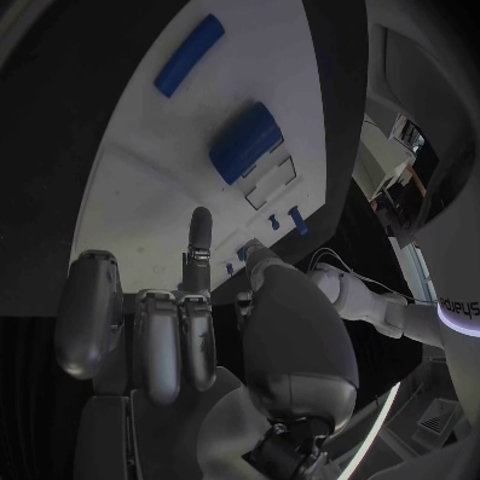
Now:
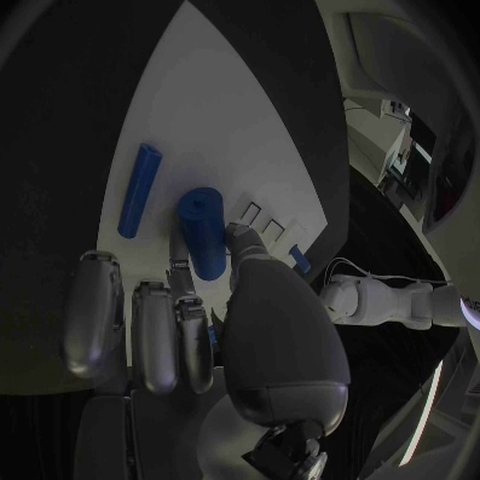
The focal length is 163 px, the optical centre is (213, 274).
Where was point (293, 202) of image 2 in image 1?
[306, 159]
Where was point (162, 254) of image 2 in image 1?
[184, 143]
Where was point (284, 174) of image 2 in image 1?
[308, 125]
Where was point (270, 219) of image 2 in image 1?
[289, 158]
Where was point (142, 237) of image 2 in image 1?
[173, 112]
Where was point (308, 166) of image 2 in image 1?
[327, 131]
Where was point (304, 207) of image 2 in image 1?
[313, 170]
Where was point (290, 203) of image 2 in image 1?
[304, 158]
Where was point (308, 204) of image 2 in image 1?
[317, 171]
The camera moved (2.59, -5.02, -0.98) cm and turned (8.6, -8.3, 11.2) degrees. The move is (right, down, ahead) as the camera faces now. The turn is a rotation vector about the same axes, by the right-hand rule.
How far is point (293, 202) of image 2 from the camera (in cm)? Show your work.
Match in image 1: (306, 159)
Lens distortion: too large to triangulate
Estimated depth ~ 19.3 cm
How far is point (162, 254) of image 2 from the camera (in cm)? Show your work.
Match in image 1: (184, 143)
Lens distortion: too large to triangulate
Estimated depth ~ 14.5 cm
